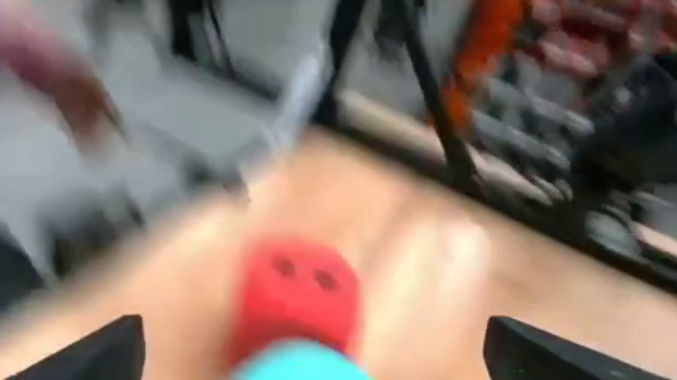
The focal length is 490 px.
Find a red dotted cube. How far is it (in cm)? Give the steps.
Pixel: (298, 295)
Endpoints: (237, 302), (358, 302)
Span in pixels = 358 - 237 = 121 px
Physical span ~ 8.1 cm
Depth = focal length * physical span / span in pixels = 490 * 8.1 / 121 = 32.8 cm
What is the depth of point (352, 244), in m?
0.506
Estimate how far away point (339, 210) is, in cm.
55.5
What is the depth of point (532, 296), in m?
0.527
